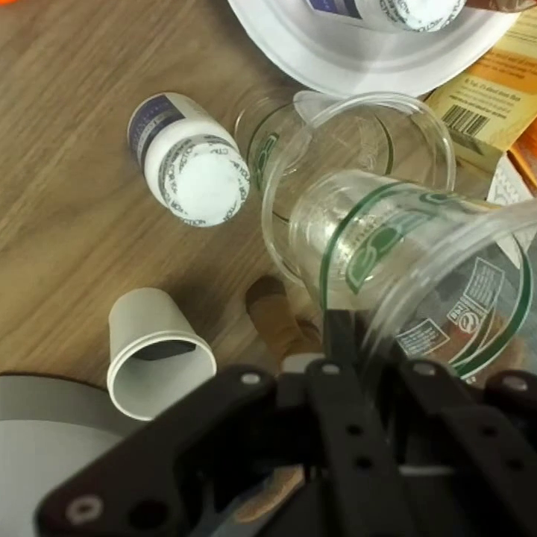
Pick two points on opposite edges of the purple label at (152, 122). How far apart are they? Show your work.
True size ≈ 3.1 cm
Opposite edges: (130, 149), (170, 101)
Size in pixels = √((170 - 130)² + (149 - 101)²) = 62 px
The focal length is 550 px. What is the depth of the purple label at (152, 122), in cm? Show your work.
Depth = focal length × true size / size in pixels = 550 × 3.1 / 62 = 27.5 cm
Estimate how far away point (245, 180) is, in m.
0.245
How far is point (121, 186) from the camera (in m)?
0.314
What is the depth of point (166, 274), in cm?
35.3
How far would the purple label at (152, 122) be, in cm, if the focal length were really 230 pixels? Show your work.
Depth = focal length × true size / size in pixels = 230 × 3.1 / 62 = 11.5 cm
